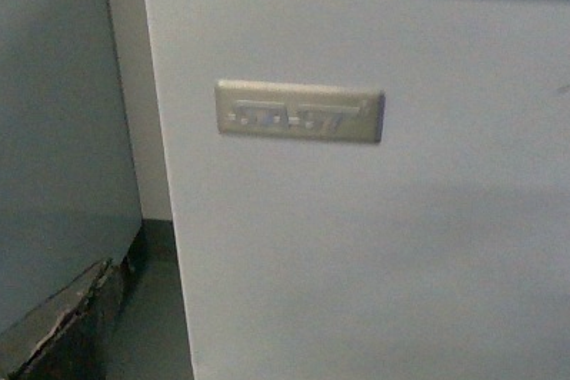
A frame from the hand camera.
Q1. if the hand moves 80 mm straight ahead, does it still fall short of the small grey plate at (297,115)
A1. Yes.

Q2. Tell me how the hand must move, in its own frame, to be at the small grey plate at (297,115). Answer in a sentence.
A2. It's 8 mm left, 35 mm down and 146 mm forward.

